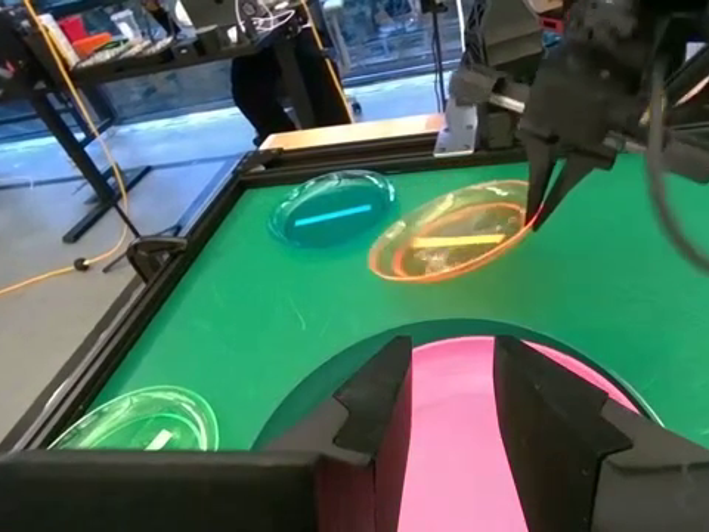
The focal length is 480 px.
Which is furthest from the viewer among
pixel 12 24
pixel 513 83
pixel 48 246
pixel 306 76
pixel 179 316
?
pixel 48 246

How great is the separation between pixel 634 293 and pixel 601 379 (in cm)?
12.9

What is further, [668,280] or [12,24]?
[12,24]

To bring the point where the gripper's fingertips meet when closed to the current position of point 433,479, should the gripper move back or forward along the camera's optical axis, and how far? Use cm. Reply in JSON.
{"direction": "forward", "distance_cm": 16.1}

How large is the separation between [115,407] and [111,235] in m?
2.466

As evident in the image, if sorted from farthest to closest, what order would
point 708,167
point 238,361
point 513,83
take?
point 238,361
point 513,83
point 708,167

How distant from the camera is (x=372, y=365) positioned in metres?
0.086

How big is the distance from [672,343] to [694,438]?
0.248 ft

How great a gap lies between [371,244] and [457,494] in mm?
300

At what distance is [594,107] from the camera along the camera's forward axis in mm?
251

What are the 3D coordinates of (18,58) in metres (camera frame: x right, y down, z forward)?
(-1.258, -0.783, 1.944)

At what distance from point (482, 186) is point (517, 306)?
0.155 metres

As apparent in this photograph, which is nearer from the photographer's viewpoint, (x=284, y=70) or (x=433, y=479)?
(x=433, y=479)

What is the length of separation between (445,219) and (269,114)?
7.050 feet

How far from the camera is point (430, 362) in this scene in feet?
1.018

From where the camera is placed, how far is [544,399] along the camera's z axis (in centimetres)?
7.2

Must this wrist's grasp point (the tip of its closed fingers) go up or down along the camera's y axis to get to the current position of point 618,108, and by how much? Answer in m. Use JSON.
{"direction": "up", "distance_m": 0.105}

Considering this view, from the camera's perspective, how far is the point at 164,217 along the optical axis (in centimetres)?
260.2

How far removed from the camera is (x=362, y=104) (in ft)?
9.846

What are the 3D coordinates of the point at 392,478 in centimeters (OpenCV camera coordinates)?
(0.6, 3.2, 7.2)

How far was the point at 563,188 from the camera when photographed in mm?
320

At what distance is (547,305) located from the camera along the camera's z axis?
38.7cm

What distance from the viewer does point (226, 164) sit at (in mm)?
2900

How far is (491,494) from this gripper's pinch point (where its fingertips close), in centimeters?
18.8

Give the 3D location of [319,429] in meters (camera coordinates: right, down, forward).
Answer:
(-0.004, 0.022, 0.064)

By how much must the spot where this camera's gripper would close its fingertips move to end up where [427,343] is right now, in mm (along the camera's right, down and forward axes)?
(28, 33, 216)

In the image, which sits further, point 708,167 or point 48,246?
point 48,246
